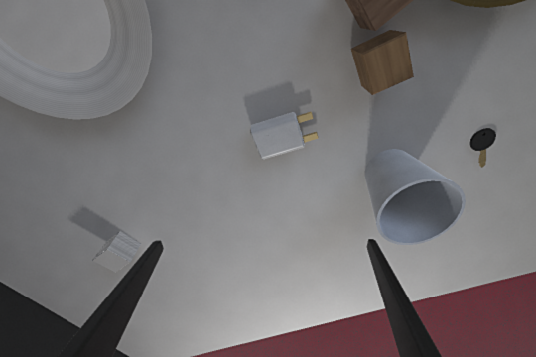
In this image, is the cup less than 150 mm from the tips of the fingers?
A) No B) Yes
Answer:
A)
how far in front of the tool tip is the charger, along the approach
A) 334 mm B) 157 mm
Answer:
B)
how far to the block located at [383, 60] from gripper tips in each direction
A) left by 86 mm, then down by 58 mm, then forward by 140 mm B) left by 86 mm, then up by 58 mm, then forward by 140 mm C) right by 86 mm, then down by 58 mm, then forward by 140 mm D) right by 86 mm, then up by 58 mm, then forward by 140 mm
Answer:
D)
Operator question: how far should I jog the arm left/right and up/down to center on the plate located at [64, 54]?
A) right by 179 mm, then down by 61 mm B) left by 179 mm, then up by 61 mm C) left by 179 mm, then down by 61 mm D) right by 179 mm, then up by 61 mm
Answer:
B)
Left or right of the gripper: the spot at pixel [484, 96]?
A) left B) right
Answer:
B)
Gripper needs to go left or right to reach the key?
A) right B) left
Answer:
A)
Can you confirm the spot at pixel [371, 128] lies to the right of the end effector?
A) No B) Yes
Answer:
B)
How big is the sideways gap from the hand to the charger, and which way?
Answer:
right by 3 mm
